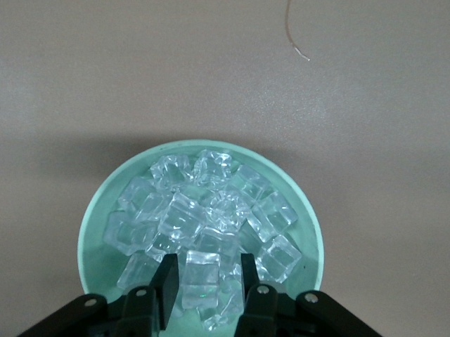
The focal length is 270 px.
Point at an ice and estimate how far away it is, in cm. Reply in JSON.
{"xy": [200, 276], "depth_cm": 16.5}
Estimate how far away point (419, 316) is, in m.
0.207
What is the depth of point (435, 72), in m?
0.181
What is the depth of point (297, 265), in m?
0.165
